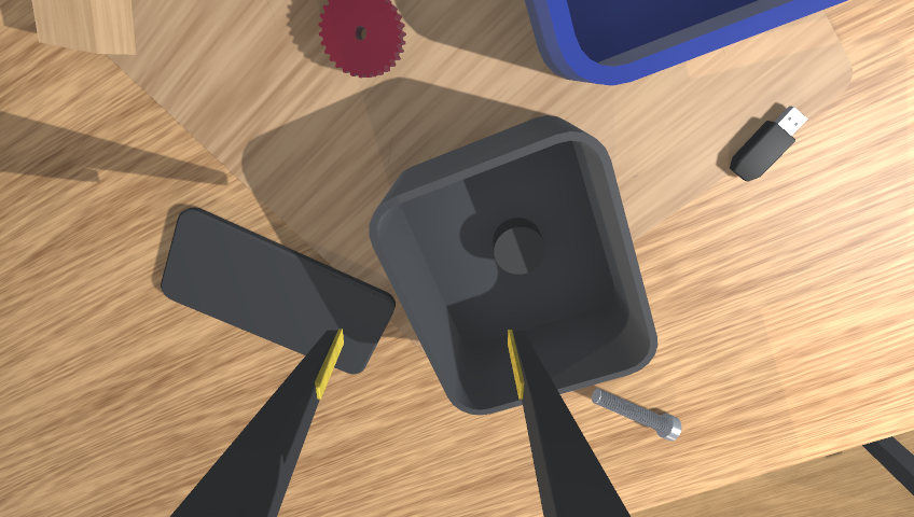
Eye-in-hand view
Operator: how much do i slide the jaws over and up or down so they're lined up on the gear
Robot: left 4.3 centimeters / up 11.5 centimeters
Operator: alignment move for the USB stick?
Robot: right 19.2 centimeters / up 5.7 centimeters
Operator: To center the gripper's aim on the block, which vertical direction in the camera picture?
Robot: up
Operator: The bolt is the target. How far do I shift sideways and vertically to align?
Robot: right 14.9 centimeters / down 14.0 centimeters
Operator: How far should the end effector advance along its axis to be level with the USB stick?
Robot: 11.3 centimeters
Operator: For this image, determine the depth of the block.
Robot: 22.9 centimeters
